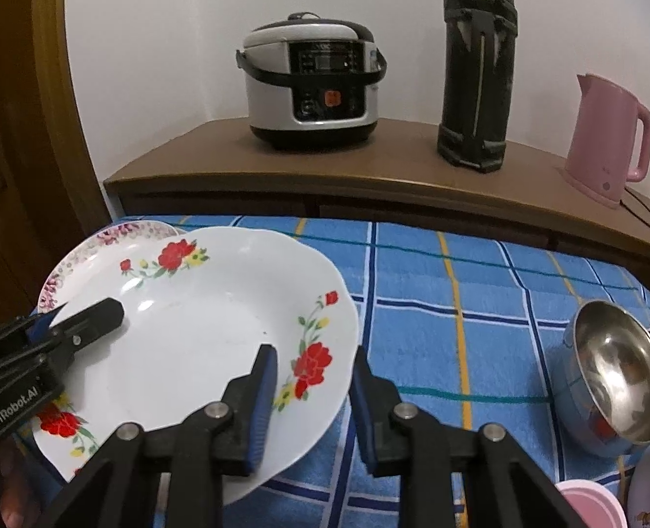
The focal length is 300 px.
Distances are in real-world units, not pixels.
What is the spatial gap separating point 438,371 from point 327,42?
0.395 meters

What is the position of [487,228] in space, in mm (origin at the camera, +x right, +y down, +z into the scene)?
(211, -48, 346)

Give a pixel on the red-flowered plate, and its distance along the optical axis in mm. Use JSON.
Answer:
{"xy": [200, 335], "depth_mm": 158}

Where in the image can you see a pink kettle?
(610, 136)

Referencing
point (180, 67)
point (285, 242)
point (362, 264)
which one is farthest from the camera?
point (180, 67)

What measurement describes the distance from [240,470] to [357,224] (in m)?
0.301

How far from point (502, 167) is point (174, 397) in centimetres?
52.3

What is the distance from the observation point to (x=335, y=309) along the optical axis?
0.135 metres

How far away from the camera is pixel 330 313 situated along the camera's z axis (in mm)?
135

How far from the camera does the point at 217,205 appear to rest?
403 mm

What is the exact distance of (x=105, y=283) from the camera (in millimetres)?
152

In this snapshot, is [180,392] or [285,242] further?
[285,242]

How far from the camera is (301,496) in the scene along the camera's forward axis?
0.130 metres

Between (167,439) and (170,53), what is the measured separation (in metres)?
0.733

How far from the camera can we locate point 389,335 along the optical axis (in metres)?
0.221

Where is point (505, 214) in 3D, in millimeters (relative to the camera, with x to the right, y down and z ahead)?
(232, -66, 329)

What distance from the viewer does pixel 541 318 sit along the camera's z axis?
22.8 centimetres

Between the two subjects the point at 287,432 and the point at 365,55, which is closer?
the point at 287,432

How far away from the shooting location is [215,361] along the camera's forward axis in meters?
0.148

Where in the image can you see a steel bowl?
(619, 375)

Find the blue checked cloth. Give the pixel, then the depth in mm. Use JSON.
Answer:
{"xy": [463, 326], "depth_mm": 226}
